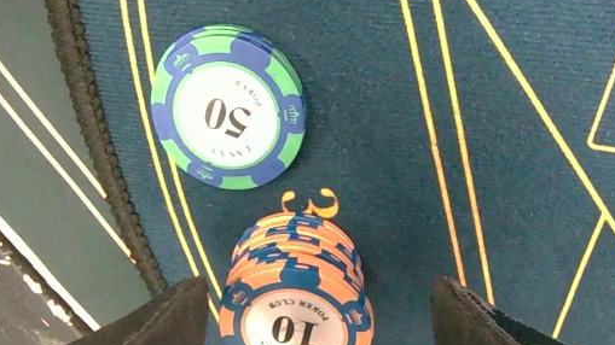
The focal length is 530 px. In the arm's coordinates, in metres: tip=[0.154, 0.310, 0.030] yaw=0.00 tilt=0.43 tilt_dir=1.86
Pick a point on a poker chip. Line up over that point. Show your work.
Poker chip: at (227, 94)
Spot straight below the gripper: (314, 315)
Error right in the image ≈ -0.022 m
Error up in the image ≈ 0.060 m
Image right, in the arm's axes = (cos(yaw), sin(yaw)) = (cos(0.00), sin(0.00)) = (1.000, 0.000)
Image up, in the arm's axes = (-sin(yaw), cos(yaw)) = (0.000, 1.000)
Move = error right × image right + error up × image up = -0.022 × (1.000, 0.000) + 0.060 × (0.000, 1.000) = (-0.022, 0.060) m
New position = tip + move = (0.154, 0.310) + (-0.022, 0.060) = (0.132, 0.370) m
Distance to move = √((-0.022)² + 0.060²) = 0.064 m
Lined up before moving (within 0.02 m)? 0.064 ≥ 0.02, so no
